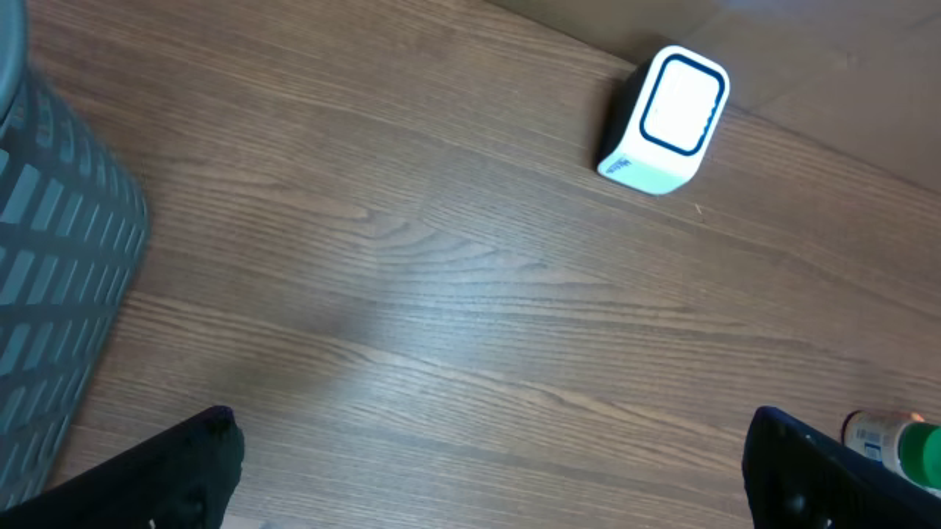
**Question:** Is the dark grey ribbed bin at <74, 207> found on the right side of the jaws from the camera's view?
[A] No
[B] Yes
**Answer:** A

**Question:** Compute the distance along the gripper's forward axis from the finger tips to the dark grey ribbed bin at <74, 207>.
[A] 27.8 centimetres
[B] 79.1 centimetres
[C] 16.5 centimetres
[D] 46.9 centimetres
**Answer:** C

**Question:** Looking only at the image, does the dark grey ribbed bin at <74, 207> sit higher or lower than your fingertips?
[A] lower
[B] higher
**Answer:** B

